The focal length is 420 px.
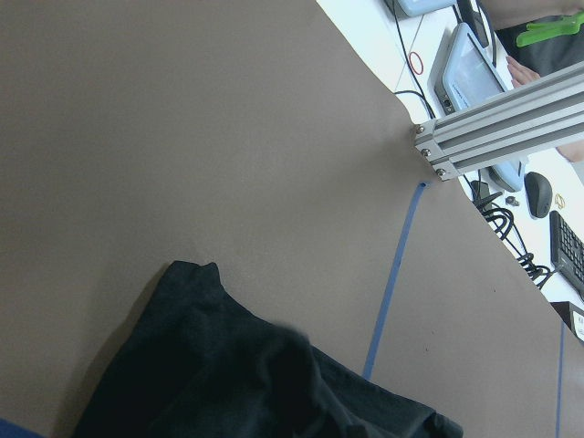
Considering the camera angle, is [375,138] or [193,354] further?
[375,138]

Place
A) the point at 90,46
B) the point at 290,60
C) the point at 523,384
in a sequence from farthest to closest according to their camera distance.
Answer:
the point at 523,384
the point at 290,60
the point at 90,46

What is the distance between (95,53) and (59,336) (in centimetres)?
16.2

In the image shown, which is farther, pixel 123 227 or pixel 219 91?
pixel 219 91

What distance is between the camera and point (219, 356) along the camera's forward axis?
252mm

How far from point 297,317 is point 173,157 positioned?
14.3cm

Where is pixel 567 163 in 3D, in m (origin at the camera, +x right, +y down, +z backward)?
(0.786, -0.165, -1.211)

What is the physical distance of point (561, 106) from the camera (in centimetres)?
36.5

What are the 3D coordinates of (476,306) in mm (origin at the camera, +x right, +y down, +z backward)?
(215, 99, -494)

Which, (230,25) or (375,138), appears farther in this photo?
(375,138)

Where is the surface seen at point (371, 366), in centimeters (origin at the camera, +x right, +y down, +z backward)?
(6.6, 12.1, -35.4)

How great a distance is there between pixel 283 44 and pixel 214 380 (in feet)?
0.89

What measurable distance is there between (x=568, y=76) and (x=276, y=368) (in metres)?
0.34

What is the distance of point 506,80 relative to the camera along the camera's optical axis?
101.2cm

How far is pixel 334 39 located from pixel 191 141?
0.21m

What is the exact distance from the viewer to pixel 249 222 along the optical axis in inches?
11.87

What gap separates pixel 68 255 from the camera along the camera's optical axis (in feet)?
0.72

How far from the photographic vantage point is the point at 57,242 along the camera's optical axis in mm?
218

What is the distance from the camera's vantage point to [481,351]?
48.0cm

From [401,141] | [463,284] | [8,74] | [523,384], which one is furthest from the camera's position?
[523,384]

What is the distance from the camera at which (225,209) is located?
29.0 cm

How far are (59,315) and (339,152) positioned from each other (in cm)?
25.8

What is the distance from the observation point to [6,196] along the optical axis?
0.680ft
